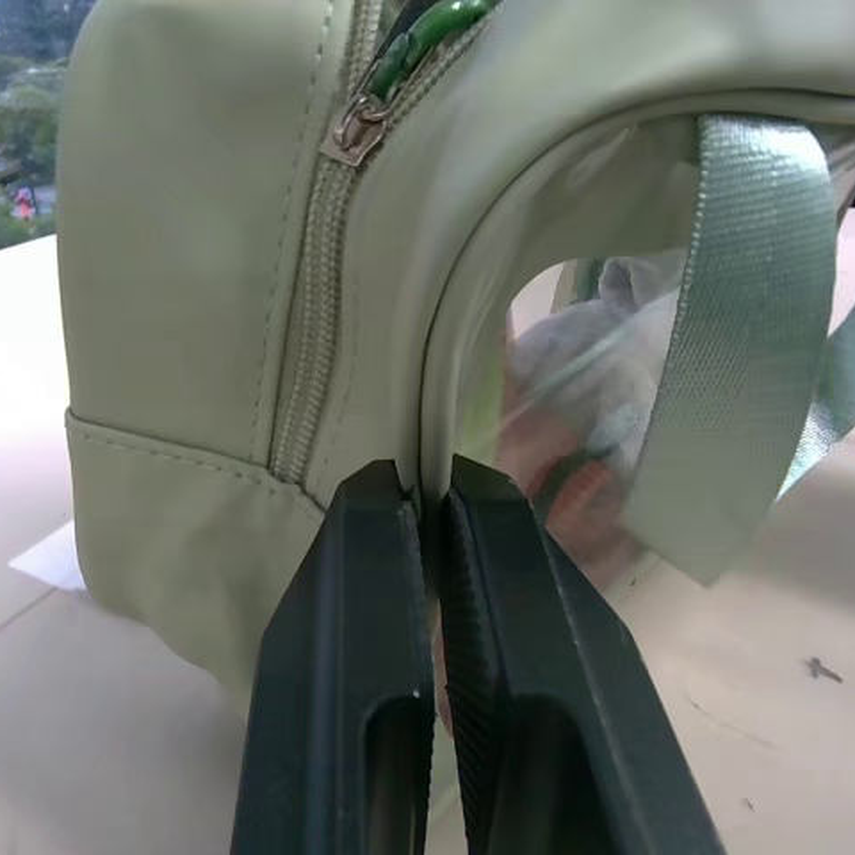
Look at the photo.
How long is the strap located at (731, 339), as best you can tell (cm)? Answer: About 5.9 cm.
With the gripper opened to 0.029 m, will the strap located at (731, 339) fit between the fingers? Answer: Yes.
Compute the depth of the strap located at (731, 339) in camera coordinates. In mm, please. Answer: About 83 mm.
